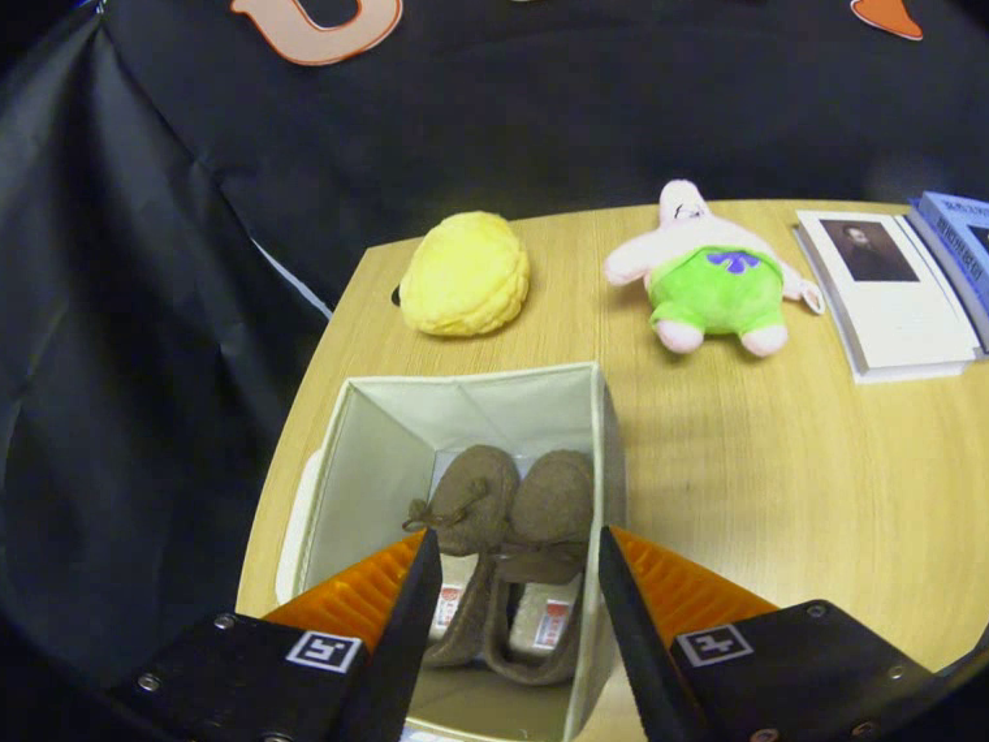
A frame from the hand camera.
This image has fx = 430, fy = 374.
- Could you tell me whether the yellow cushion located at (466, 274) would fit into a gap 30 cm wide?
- yep
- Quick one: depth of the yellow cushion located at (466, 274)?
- 44.5 cm
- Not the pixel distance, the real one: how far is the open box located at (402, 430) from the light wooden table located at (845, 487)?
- 40.9 cm
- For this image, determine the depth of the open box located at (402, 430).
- 35.5 cm
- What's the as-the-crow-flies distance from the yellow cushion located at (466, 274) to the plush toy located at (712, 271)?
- 24.9 cm
